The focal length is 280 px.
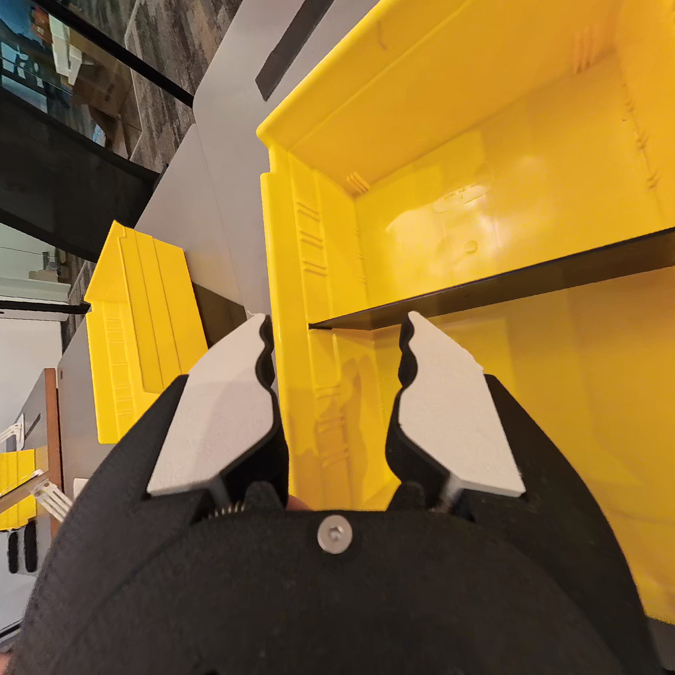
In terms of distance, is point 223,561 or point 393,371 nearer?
point 223,561

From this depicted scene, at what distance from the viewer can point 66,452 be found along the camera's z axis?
103.1 centimetres

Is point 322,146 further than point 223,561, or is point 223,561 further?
point 322,146

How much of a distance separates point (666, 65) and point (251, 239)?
362 millimetres

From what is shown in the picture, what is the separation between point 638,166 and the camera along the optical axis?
158 mm

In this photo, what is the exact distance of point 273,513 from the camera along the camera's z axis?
5.2 centimetres

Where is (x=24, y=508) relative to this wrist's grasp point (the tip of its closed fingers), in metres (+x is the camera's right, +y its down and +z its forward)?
(-1.233, 0.686, 0.973)

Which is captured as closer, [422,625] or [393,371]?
[422,625]

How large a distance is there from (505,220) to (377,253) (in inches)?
3.90

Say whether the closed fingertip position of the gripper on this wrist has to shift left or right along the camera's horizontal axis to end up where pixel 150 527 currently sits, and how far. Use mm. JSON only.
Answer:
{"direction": "left", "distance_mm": 35}

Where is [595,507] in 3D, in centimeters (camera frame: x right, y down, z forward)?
(5.1, 3.4, 5.6)

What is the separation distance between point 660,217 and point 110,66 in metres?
4.202

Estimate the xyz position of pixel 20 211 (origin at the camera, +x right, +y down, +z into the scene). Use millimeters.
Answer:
(-962, -383, 861)

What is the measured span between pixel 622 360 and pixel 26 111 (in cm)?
115.0

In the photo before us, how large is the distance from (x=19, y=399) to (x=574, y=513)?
5164 mm

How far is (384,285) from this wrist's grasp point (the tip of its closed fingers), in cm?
11.9

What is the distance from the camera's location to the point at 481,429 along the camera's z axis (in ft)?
0.235

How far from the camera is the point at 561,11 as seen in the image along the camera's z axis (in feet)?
0.475

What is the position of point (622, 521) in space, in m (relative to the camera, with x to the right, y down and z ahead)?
(0.157, 0.102, 0.156)

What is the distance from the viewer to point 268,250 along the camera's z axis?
19.1 cm

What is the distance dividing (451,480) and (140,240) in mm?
539

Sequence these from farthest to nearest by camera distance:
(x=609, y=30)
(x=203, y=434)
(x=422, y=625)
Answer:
1. (x=609, y=30)
2. (x=203, y=434)
3. (x=422, y=625)

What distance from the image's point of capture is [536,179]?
0.605 ft

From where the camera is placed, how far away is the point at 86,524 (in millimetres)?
54

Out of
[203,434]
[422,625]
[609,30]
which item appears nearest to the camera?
[422,625]

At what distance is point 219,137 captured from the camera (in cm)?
43.1

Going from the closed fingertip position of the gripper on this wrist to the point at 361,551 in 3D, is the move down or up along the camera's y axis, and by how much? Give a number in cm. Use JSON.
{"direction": "down", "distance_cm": 4.6}
